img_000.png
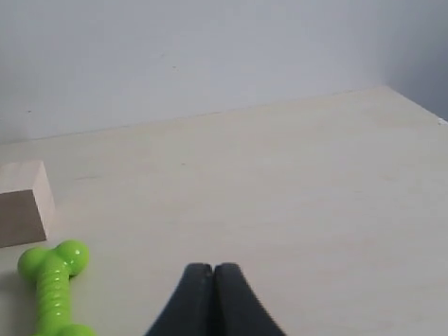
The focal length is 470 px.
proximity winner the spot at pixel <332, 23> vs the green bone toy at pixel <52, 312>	The green bone toy at pixel <52, 312>.
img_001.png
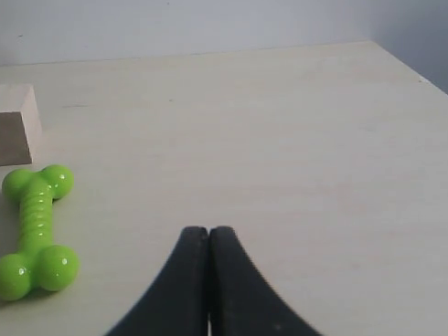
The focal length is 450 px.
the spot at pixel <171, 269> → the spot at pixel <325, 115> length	18.6 inches.
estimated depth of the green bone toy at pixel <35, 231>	12.9 inches.
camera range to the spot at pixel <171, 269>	3.7 inches.
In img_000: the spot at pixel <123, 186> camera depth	21.0 inches.
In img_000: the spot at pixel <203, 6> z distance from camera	24.8 inches.
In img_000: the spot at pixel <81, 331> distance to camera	12.3 inches.
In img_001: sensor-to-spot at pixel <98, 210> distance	15.3 inches.
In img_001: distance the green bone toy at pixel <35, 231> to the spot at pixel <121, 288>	3.0 inches.
